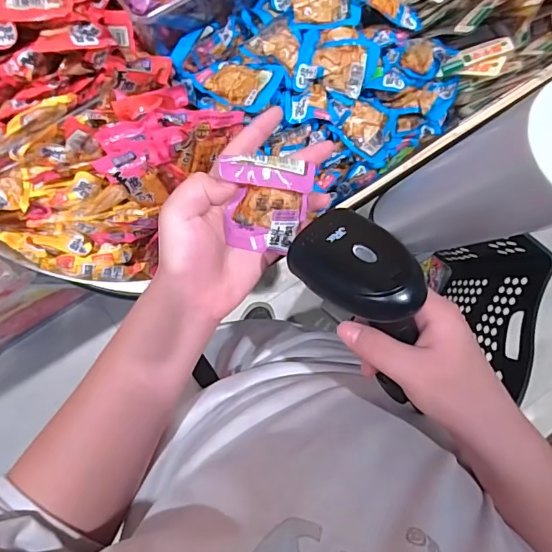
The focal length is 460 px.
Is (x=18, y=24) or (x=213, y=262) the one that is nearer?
(x=213, y=262)

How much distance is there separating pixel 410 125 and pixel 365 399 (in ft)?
1.191

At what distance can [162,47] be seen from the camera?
1.707ft

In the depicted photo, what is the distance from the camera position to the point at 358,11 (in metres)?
0.515

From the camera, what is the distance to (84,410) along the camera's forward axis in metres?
0.342

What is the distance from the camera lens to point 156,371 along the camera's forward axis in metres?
0.346

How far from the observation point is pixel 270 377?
425 millimetres

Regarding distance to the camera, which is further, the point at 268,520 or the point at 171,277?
the point at 171,277

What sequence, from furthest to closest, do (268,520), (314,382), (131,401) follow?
(314,382)
(131,401)
(268,520)

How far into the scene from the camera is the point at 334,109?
540 millimetres

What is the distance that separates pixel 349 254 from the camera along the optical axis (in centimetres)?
29.4

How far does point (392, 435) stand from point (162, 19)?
1.470 ft

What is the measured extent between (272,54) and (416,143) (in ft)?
0.675

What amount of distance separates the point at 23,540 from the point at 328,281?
0.879 feet

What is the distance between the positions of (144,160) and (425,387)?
36.6 centimetres

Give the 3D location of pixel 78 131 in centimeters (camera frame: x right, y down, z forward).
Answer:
(-20.4, -15.0, 48.0)

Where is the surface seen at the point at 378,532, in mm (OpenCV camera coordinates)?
(54, 133, 237)

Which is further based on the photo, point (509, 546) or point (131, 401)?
point (131, 401)

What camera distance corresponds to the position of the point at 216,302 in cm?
34.5

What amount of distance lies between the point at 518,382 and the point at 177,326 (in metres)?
0.875

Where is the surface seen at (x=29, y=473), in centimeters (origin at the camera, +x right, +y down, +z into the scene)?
(-17.8, 14.3, 34.2)

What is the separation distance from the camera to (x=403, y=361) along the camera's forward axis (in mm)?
293

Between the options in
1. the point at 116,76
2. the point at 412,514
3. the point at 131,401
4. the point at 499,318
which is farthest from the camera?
the point at 499,318
